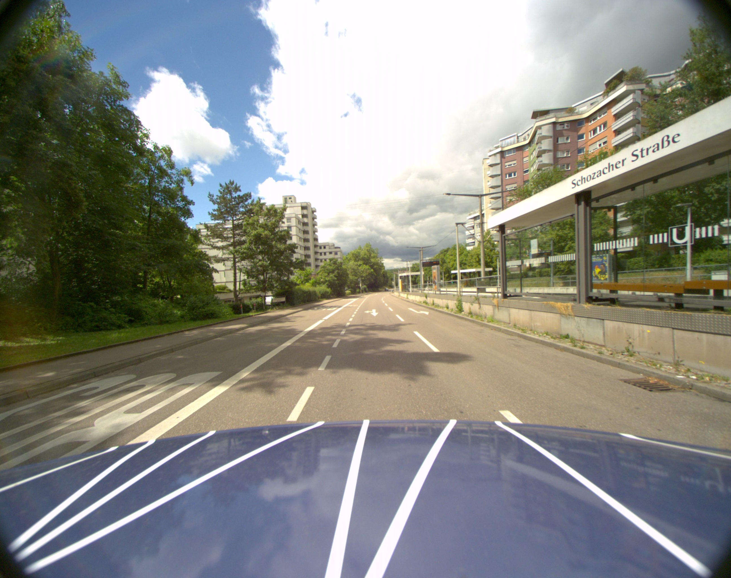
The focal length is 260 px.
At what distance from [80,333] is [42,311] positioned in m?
1.63

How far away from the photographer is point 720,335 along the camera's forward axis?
11.6 ft

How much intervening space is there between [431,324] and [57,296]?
1620cm

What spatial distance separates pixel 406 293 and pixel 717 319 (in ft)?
106

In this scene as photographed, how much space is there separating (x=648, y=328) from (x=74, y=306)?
2160cm

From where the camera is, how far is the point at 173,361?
22.1 feet

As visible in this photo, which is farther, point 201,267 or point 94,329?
point 201,267

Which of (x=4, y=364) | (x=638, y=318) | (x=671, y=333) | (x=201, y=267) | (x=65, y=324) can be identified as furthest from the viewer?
(x=201, y=267)

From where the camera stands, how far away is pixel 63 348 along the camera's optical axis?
25.1 feet

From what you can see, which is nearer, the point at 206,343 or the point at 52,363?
the point at 52,363

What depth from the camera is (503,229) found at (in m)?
9.21

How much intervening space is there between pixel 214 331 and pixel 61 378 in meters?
5.69

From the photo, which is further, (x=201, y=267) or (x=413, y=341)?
(x=201, y=267)

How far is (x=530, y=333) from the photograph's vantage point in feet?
25.4

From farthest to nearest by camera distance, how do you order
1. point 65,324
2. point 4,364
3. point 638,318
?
point 65,324, point 4,364, point 638,318

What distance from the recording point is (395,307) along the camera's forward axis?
22.2 meters

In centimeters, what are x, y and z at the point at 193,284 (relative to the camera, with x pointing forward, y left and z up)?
(3262, 2201, 89)

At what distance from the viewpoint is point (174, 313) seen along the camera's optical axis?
1591 cm

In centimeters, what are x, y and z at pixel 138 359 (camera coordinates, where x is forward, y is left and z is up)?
(652, 582, -172)

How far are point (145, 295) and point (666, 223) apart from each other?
145 feet

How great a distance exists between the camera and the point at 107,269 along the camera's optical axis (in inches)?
561

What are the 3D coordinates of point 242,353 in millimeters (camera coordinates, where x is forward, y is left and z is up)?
(7315, 3559, -1745)

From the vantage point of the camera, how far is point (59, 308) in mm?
11213
